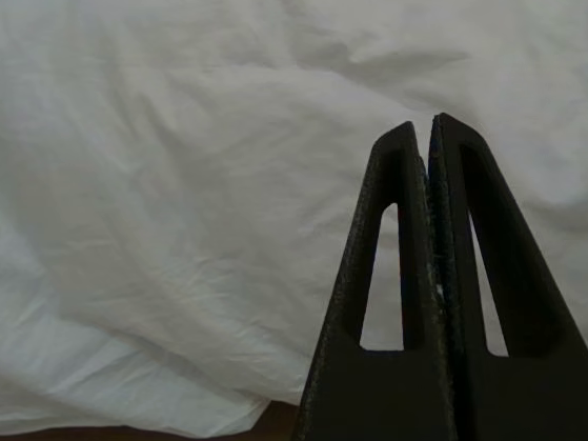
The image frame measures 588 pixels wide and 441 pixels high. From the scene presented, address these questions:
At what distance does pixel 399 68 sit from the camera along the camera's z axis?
1.663 feet

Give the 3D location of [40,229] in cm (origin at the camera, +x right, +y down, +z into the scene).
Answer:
(-20.6, 0.6, 59.4)

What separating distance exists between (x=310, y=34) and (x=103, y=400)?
37.3cm

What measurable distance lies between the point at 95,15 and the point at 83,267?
0.204m

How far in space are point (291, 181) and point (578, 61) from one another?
23.4 centimetres

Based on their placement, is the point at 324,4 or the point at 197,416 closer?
the point at 324,4

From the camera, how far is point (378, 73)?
1.677ft

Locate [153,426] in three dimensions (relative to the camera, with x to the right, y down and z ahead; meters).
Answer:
(-0.126, 0.187, 0.661)

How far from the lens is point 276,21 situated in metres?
0.521

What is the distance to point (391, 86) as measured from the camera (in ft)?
1.676

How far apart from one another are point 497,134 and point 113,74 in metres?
0.295

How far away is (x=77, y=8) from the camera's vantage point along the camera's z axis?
544 mm

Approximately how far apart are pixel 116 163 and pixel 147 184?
0.029 meters

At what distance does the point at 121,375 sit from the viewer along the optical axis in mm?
646

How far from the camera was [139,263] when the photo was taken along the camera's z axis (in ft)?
1.883

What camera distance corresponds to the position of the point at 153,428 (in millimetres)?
662

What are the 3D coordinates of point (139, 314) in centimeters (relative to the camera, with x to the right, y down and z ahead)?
(-12.6, 7.7, 59.7)

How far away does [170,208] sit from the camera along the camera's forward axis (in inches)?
21.96

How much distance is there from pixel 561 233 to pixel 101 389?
420 millimetres
